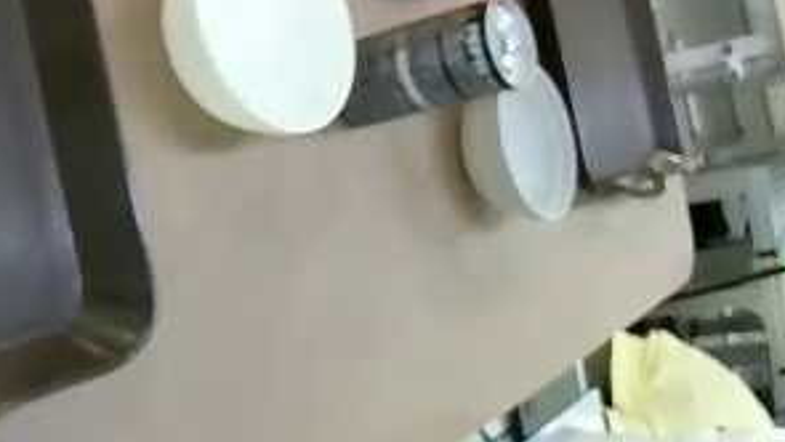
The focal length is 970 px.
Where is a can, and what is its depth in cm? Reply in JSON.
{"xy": [464, 54], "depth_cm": 47.8}
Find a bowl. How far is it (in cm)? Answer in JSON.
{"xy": [259, 27], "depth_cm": 44.3}
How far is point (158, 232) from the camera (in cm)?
45.3
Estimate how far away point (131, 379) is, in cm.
43.5
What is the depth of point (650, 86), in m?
0.956
